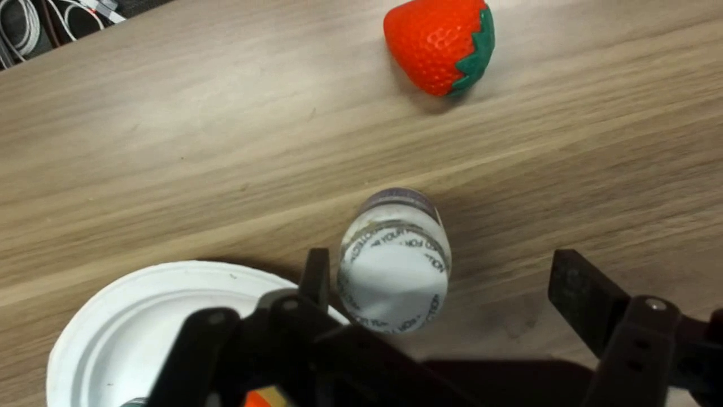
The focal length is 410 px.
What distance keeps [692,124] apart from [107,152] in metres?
0.310

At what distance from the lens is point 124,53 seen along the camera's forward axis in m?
0.227

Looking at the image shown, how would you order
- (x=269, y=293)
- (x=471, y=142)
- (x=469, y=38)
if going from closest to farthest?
(x=469, y=38), (x=269, y=293), (x=471, y=142)

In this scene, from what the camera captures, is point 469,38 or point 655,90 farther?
point 655,90

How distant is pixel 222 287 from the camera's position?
221 millimetres

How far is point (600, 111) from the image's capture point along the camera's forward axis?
0.675 ft

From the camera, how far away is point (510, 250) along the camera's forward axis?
0.224 m

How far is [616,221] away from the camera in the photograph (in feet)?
0.704

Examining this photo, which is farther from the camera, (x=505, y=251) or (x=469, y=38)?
(x=505, y=251)

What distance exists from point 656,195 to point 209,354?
0.722ft

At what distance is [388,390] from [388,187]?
0.504ft

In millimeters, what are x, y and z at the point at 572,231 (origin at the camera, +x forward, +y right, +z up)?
(218, 110, -13)

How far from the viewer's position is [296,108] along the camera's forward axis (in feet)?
0.729

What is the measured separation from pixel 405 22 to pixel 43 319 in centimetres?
28.3

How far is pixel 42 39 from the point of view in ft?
4.330

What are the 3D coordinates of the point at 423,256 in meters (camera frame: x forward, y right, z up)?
(0.144, 0.021, -0.018)

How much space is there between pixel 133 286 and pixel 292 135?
0.121m

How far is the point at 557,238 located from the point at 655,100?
0.081m

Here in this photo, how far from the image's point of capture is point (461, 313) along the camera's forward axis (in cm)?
23.4

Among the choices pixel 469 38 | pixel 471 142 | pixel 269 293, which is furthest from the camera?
pixel 471 142

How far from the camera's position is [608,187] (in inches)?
8.34

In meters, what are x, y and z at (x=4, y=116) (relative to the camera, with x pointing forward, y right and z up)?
(0.241, -0.209, 0.052)

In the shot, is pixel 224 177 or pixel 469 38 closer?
pixel 469 38
